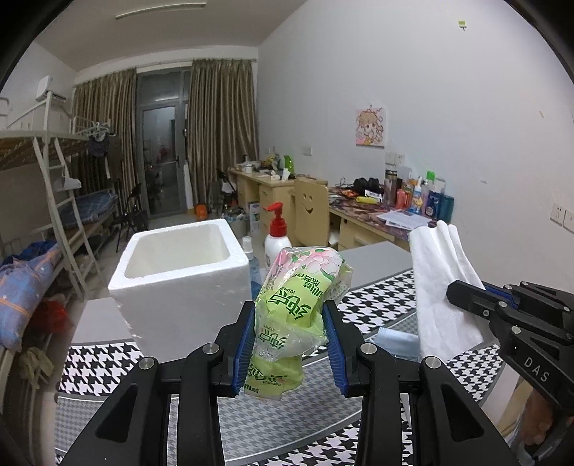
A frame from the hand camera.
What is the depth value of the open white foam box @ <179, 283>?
Maybe 0.21 metres.
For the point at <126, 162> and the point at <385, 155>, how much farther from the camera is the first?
Close to 1.25 metres.
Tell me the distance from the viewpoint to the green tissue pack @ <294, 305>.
Around 0.10 metres.
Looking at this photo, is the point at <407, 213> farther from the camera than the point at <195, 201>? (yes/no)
No.
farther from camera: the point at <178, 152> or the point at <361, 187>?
Looks like the point at <178, 152>.
